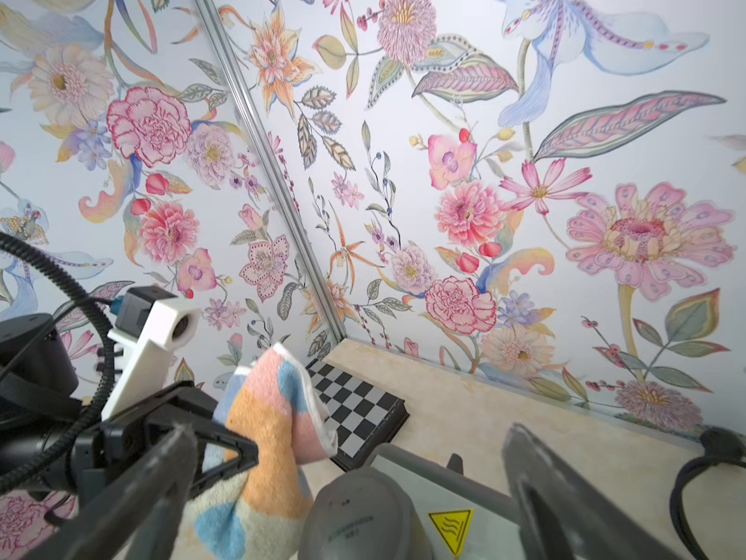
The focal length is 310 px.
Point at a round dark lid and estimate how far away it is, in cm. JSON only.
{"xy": [362, 514], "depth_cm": 18.0}
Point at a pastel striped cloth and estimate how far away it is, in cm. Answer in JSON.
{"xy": [270, 426], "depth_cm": 22.2}
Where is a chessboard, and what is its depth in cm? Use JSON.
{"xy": [358, 411], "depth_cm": 65.0}
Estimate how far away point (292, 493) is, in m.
0.222
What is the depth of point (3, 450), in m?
0.213
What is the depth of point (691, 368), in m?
0.416
